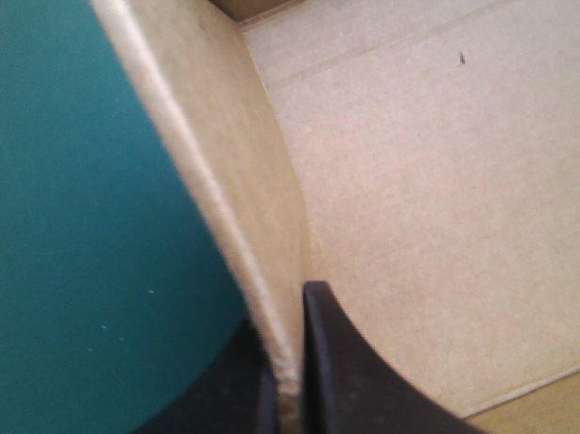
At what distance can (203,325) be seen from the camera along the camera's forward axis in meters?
0.235

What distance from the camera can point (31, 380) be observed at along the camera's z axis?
0.238 meters

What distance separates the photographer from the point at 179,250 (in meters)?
0.232

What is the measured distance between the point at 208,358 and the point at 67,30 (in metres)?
0.175

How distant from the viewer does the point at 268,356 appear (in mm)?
83

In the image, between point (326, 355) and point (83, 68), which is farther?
point (83, 68)

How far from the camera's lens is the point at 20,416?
9.43 inches

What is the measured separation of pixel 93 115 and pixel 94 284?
0.273 ft

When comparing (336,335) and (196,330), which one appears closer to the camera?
(336,335)

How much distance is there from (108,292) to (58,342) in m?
0.035

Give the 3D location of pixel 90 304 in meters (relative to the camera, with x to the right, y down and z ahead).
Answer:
(-0.098, 0.043, 0.235)

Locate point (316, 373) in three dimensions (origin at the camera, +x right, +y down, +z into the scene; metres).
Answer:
(0.005, 0.028, 0.084)

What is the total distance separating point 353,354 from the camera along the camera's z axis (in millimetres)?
83

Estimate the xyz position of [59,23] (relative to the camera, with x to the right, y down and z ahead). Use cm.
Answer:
(-11.2, -9.5, 22.5)

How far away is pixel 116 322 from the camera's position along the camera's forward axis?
23.5 cm

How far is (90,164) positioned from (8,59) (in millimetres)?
64

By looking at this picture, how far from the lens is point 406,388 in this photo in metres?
0.073

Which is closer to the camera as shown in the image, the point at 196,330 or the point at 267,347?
the point at 267,347

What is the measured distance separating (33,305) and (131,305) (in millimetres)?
48

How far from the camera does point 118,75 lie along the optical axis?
227mm

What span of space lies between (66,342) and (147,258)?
57 mm
